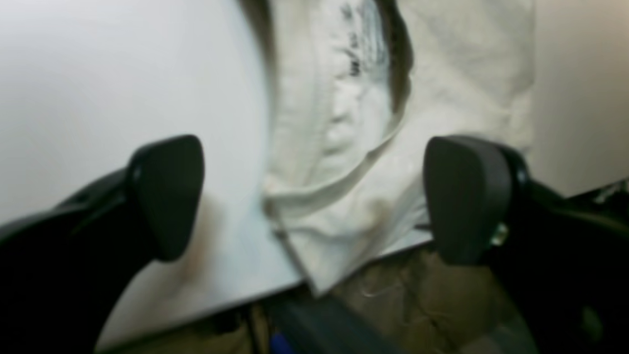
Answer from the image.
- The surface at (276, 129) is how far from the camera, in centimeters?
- Looks like 13.3 cm.
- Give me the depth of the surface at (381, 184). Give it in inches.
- The surface at (381, 184) sits about 6.5 in away.
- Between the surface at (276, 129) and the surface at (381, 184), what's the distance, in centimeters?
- Around 6.8 cm, point to point.
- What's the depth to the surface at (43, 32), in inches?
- Its depth is about 4.8 in.
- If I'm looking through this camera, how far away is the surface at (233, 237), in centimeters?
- About 16.5 cm from the camera.
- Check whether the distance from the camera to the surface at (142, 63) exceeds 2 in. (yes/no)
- Yes
